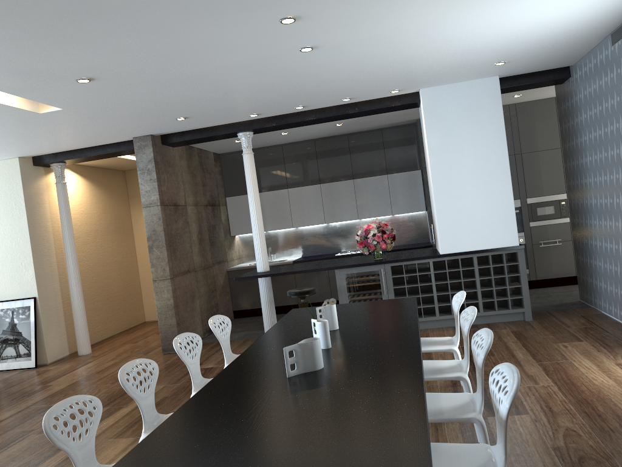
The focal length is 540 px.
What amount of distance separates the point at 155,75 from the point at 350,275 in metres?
3.50

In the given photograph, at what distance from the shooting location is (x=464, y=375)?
3517 mm

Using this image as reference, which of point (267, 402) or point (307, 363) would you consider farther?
point (307, 363)

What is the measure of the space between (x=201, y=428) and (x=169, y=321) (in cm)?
526

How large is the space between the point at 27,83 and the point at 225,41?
5.79 ft

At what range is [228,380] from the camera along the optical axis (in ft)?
9.91

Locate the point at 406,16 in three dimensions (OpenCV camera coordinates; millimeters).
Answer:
(719, -1638, 4074)

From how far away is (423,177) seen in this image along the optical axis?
9.07 metres

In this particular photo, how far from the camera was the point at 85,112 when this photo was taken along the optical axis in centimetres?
566

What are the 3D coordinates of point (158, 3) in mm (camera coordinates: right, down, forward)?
(-932, -1404, 3299)

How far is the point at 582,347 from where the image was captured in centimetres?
523

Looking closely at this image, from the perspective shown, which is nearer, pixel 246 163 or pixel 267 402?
pixel 267 402

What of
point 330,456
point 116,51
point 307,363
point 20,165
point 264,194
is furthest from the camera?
point 264,194

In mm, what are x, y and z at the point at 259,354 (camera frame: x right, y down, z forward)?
(-337, 797, 3542)

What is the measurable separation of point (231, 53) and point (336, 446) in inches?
133

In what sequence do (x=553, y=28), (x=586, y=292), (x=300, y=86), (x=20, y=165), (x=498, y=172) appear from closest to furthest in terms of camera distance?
1. (x=553, y=28)
2. (x=300, y=86)
3. (x=498, y=172)
4. (x=586, y=292)
5. (x=20, y=165)

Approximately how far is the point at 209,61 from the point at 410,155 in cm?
546

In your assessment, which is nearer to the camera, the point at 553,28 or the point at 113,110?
the point at 553,28

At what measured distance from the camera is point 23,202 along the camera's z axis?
7688 mm

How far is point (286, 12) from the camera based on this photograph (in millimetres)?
3690

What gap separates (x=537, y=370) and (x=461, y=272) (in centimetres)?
209

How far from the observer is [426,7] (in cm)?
394

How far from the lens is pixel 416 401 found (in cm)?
232
